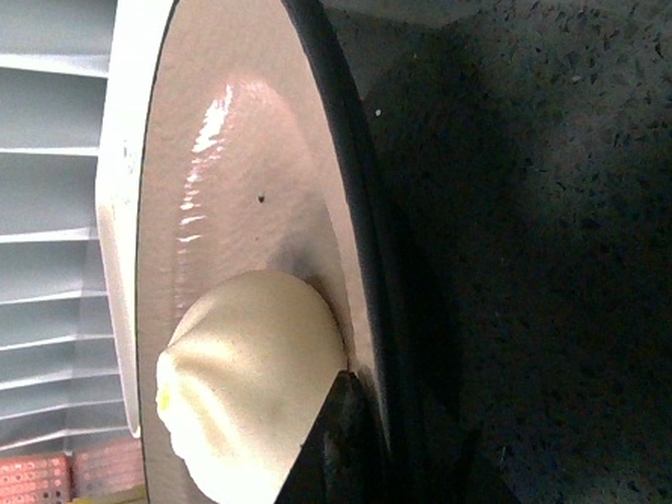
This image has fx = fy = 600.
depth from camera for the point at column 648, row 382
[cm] It's roughly 10.0 cm from the lens.
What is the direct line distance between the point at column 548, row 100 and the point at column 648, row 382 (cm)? Approximately 5.3 cm.
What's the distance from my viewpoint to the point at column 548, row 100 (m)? Roughly 0.115 m.
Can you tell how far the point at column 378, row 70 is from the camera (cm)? The point at column 378, row 70 sits about 16.3 cm away.
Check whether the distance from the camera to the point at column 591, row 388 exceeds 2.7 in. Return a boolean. true
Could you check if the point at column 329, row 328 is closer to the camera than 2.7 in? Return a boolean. false
